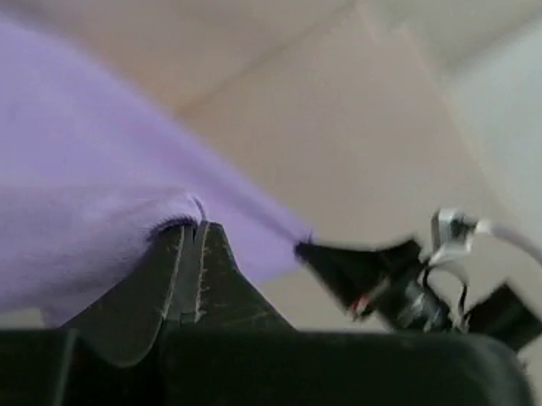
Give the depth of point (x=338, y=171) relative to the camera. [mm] 873 millimetres
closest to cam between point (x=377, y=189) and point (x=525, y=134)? point (x=377, y=189)
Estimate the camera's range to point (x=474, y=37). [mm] 1345 millimetres
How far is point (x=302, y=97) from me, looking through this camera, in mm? 900 millimetres
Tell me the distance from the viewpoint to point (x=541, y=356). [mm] 762 millimetres
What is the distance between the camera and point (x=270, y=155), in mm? 923 millimetres
